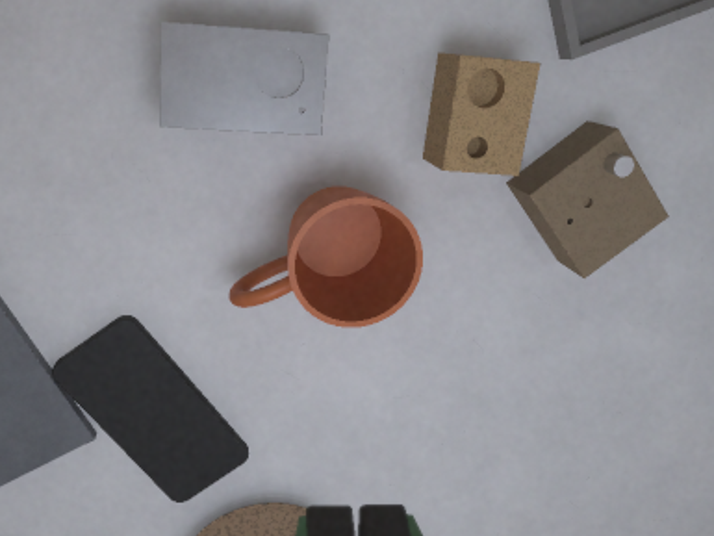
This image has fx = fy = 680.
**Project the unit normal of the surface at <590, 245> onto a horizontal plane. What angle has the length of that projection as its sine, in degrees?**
About 0°

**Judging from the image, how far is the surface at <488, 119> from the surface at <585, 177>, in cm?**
About 8.0 cm

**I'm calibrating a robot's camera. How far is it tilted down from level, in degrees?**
About 67°

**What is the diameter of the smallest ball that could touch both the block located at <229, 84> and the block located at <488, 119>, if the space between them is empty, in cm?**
About 7.8 cm

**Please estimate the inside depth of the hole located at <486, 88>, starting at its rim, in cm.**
About 1.1 cm

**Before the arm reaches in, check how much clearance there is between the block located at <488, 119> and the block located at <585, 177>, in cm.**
About 1.7 cm

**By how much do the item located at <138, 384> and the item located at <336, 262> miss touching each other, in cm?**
About 7.2 cm

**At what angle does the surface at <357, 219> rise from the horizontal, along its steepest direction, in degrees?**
About 0°

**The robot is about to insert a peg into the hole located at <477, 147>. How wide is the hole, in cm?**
About 1.4 cm

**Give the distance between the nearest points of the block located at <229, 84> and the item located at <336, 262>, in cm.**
About 3.6 cm

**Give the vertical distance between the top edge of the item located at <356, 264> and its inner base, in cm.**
About 6.2 cm

